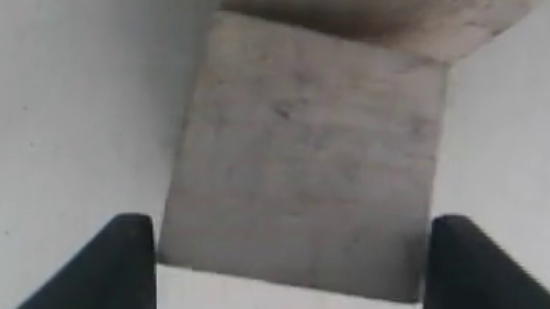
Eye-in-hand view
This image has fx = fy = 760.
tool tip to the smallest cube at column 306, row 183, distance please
1.7 cm.

